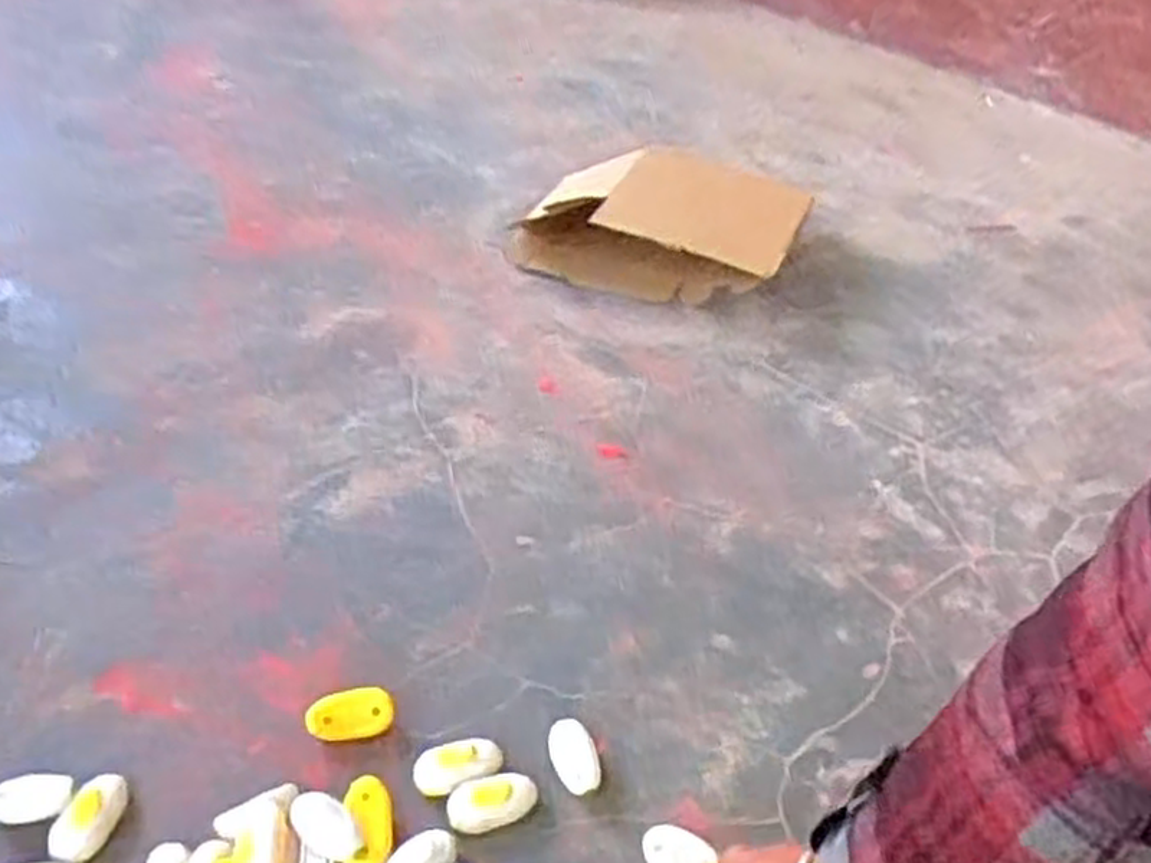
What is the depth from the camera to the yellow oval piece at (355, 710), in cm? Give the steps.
Opposite edges: (304, 724), (395, 706)
True size across the view ≈ 6.6 cm
Size in pixels = √((395 − 304)² + (724 − 706)²) = 93 px
Focal length ≈ 1030 px
Distance from the camera = focal length × true size / size in pixels = 1030 × 6.6 / 93 = 73.1 cm
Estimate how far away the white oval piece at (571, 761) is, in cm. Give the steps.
Opposite edges: (561, 719), (586, 794)
True size across the view ≈ 5.6 cm
Size in pixels = √((586 − 561)² + (794 − 719)²) = 79 px
Distance from the camera = focal length × true size / size in pixels = 1030 × 5.6 / 79 = 73.0 cm
